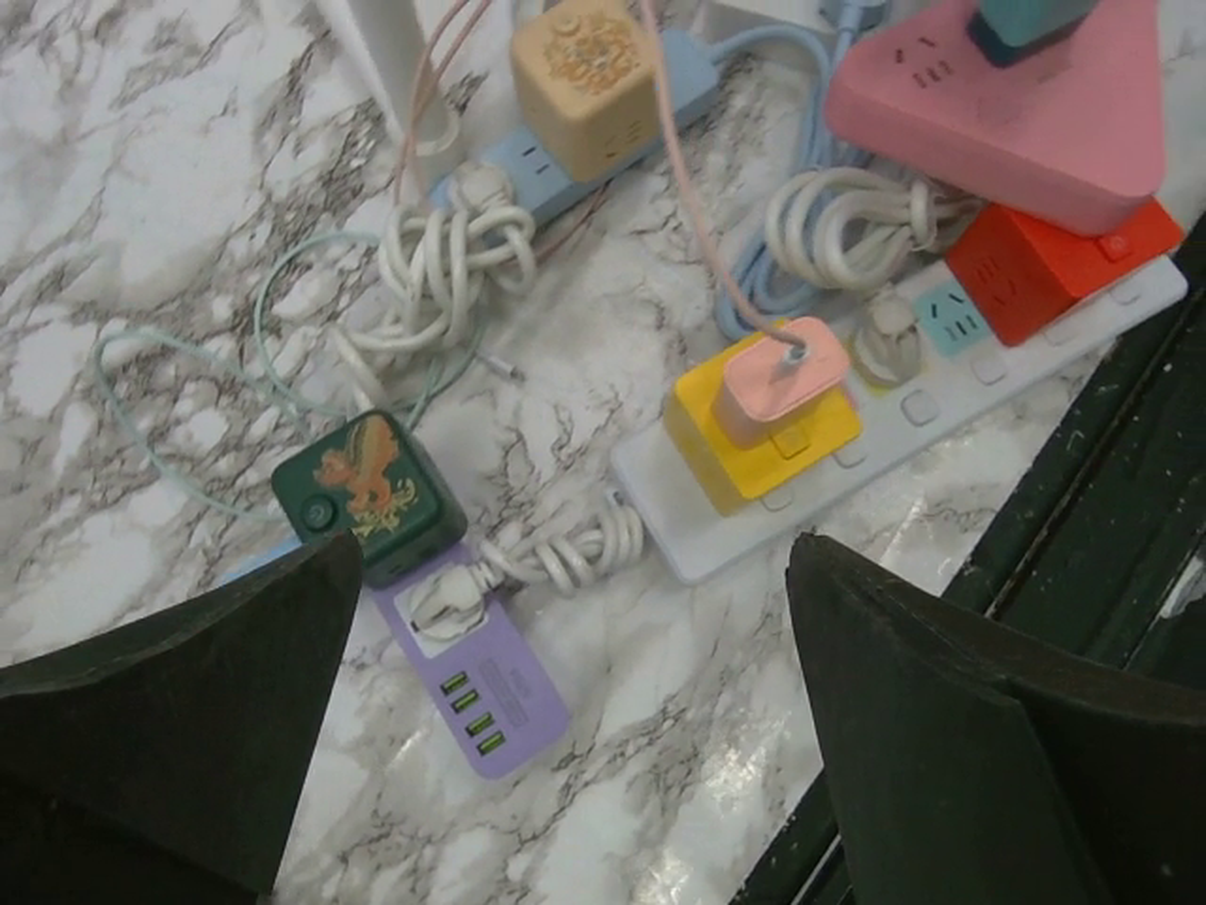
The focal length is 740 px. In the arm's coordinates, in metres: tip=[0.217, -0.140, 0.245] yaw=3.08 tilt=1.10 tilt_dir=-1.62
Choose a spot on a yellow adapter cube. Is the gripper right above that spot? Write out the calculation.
Yellow adapter cube: at (579, 57)
Spot straight below the gripper: (607, 602)
Error right in the image ~ -0.011 m
Error up in the image ~ 0.238 m
Image right, in the arm's axes = (cos(yaw), sin(yaw)) = (cos(3.08), sin(3.08)) = (-0.998, 0.062)
Image up, in the arm's axes = (-sin(yaw), cos(yaw)) = (-0.062, -0.998)
Move = error right * image right + error up * image up = -0.011 * (-0.998, 0.062) + 0.238 * (-0.062, -0.998) = (-0.004, -0.238) m
New position = tip + move = (0.217, -0.140) + (-0.004, -0.238) = (0.213, -0.378) m
Length of the move = sqrt((-0.004)**2 + (-0.238)**2) = 0.238 m
Lined up (within 0.02 m)? 0.238 >= 0.02, so no
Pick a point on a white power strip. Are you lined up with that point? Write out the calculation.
White power strip: at (973, 376)
Spot straight below the gripper: (607, 602)
Error right in the image ~ 0.182 m
Error up in the image ~ 0.107 m
Image right, in the arm's axes = (cos(yaw), sin(yaw)) = (cos(3.08), sin(3.08)) = (-0.998, 0.062)
Image up, in the arm's axes = (-sin(yaw), cos(yaw)) = (-0.062, -0.998)
Move = error right * image right + error up * image up = 0.182 * (-0.998, 0.062) + 0.107 * (-0.062, -0.998) = (-0.188, -0.096) m
New position = tip + move = (0.217, -0.140) + (-0.188, -0.096) = (0.029, -0.236) m
Length of the move = sqrt((-0.188)**2 + (-0.096)**2) = 0.211 m
Lined up (within 0.02 m)? 0.211 >= 0.02, so no
